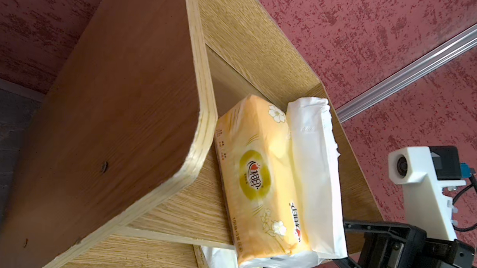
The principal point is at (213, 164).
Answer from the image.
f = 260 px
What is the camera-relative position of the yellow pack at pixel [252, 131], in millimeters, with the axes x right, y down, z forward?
[33, -26, 214]
